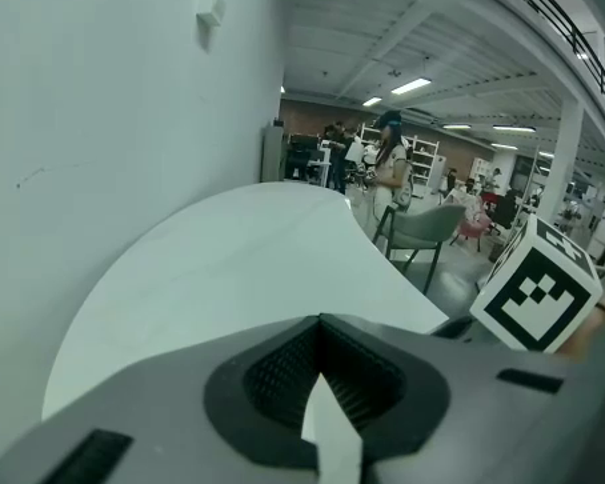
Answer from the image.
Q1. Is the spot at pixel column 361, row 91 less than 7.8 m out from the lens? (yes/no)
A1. yes

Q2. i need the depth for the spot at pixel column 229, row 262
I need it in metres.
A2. about 0.369 m

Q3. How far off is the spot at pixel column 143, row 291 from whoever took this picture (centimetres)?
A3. about 26.8 cm

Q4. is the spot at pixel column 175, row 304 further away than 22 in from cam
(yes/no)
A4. no

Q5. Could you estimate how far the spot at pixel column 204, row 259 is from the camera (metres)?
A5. about 0.362 m

